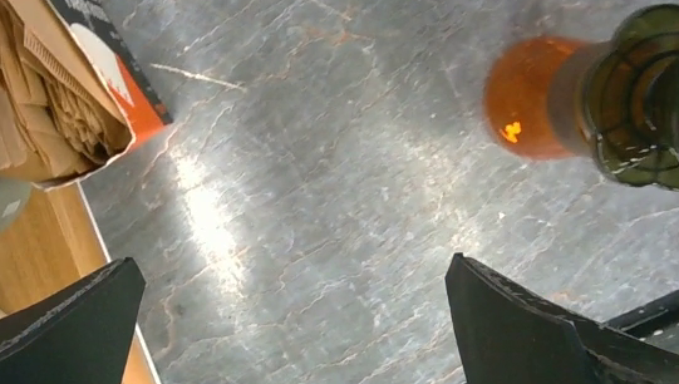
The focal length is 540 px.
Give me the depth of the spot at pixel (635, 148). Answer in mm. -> ~279 millimetres
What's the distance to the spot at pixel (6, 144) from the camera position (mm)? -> ~225 millimetres
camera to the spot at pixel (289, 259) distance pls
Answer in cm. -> ~41.5 centimetres
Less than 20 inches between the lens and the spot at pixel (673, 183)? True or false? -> true
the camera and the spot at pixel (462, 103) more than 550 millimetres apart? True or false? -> false
